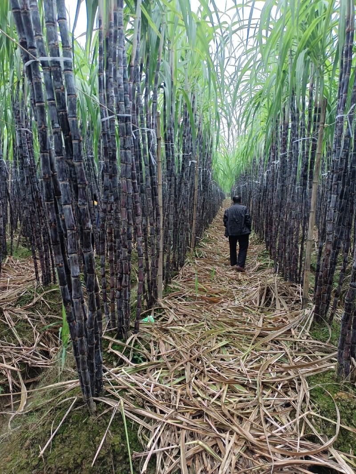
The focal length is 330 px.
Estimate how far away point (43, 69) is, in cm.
255.7
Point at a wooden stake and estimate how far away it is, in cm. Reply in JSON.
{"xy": [313, 205], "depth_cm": 430.1}
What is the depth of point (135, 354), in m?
3.81
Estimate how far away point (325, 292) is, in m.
4.24
